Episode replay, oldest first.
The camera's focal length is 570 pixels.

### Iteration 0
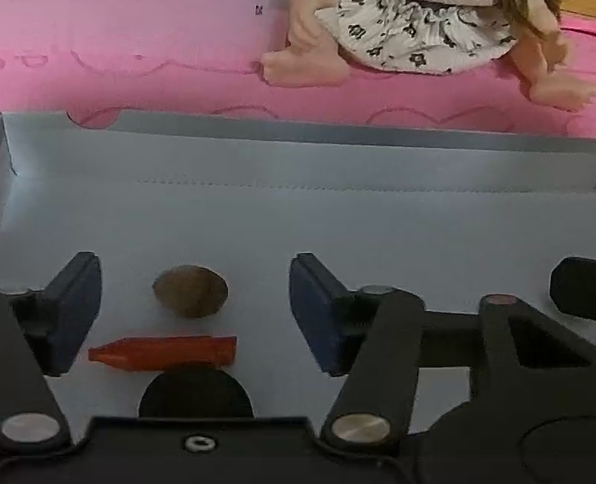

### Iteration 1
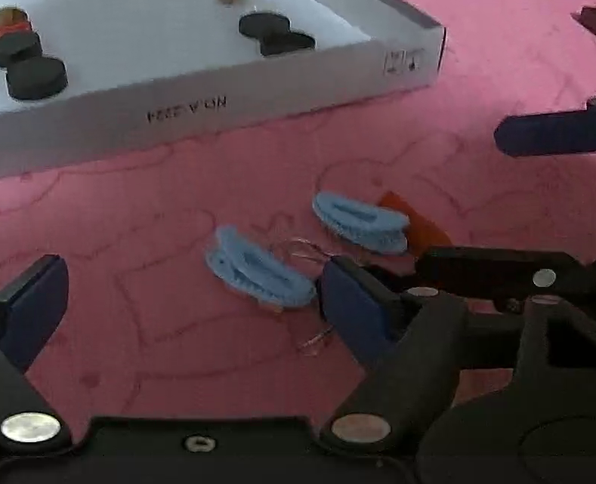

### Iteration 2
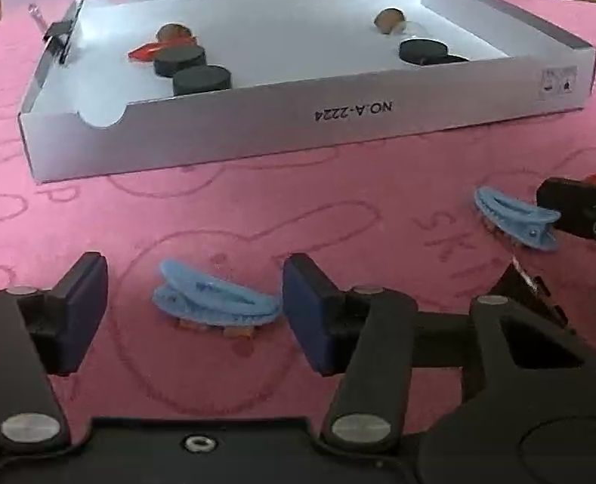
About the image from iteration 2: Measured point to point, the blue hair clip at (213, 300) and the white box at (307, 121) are 10.8 cm apart.
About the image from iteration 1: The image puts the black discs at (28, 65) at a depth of 27.3 cm.
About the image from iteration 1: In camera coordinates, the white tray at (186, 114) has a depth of 24.5 cm.
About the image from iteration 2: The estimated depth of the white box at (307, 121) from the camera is 25.0 cm.
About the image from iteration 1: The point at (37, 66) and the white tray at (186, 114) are 10.2 cm apart.
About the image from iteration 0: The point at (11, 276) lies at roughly 18.1 cm from the camera.
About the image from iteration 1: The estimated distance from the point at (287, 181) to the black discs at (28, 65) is 16.1 cm.
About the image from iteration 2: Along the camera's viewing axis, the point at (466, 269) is 19.7 cm out.
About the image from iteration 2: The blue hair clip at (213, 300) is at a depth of 17.6 cm.
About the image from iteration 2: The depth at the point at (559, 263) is 19.6 cm.
